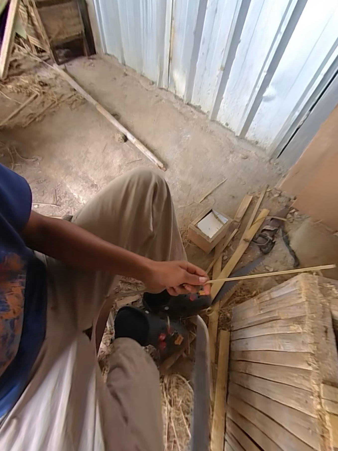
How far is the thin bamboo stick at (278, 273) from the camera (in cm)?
38.2
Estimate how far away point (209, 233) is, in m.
0.806
